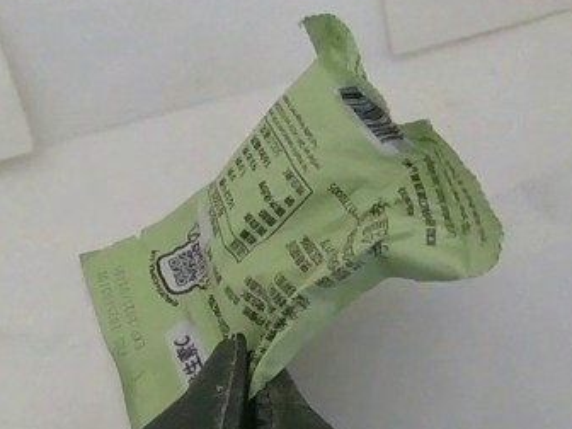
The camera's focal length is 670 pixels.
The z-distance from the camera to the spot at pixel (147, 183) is 20 cm.
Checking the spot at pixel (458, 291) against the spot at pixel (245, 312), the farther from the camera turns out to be the spot at pixel (458, 291).
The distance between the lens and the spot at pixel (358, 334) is 16 cm.
